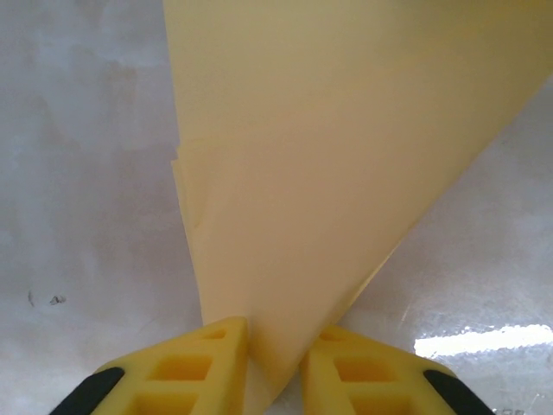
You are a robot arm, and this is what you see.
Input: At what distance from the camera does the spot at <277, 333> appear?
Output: Depth: 3.4 inches.
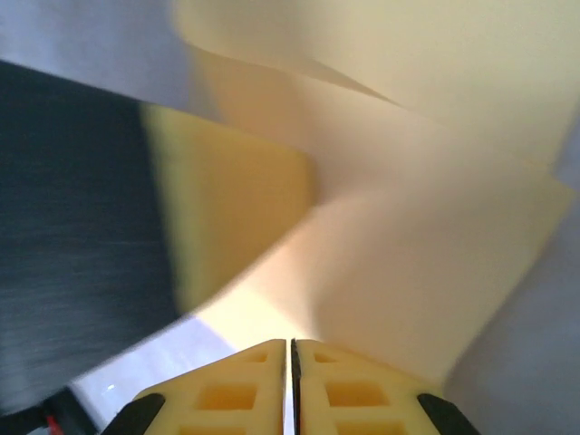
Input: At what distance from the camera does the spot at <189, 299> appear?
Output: Depth: 2.4 inches.
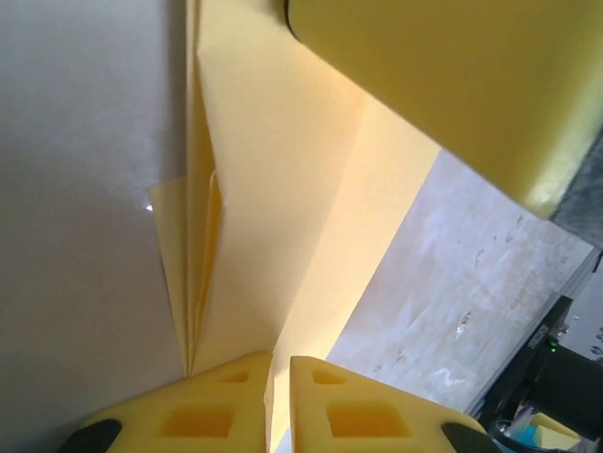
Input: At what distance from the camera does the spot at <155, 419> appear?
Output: Depth: 2.6 inches.
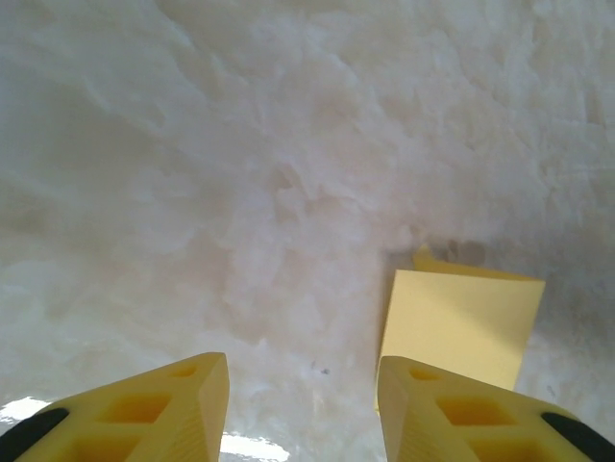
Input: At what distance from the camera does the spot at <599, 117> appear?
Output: Depth: 13.1 inches.
